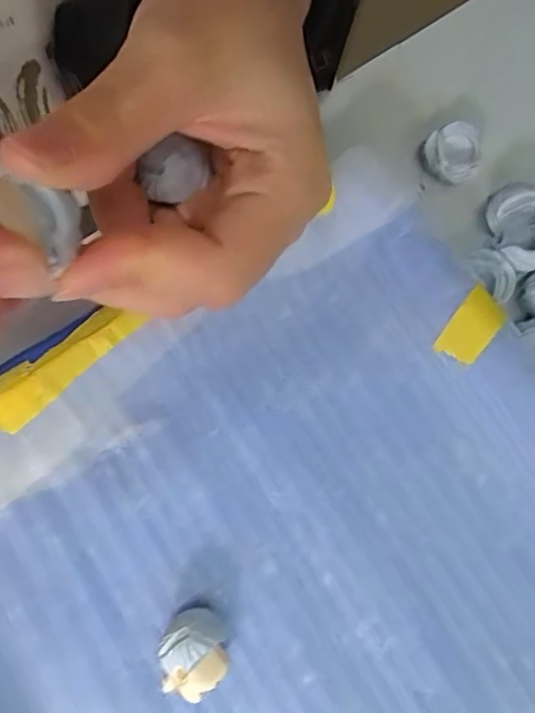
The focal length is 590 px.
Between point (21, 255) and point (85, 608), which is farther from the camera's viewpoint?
point (85, 608)

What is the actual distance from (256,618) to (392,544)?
0.058 metres

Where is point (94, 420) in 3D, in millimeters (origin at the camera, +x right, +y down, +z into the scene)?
(-66, 25, 220)

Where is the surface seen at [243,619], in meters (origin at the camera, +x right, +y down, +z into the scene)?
(-0.009, 0.096, 0.210)

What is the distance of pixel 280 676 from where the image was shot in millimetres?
207

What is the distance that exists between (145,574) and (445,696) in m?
0.116

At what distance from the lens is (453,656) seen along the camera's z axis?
0.697 ft

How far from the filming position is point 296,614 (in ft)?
0.693

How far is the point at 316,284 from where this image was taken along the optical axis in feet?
0.770

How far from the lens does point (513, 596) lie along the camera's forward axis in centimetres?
21.7

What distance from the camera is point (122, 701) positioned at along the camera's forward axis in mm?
201

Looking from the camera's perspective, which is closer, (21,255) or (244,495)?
(21,255)

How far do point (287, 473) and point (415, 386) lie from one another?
0.197 feet

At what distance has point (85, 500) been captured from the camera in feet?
0.720

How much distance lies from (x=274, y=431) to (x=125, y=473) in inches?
2.36

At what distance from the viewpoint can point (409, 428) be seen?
0.230 m

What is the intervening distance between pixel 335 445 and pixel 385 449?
0.019 m

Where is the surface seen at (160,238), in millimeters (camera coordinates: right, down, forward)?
(-24, -27, 134)

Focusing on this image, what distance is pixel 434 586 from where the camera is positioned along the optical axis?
0.218 metres

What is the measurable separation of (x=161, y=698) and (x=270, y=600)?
0.051 meters

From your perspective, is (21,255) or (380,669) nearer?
(21,255)
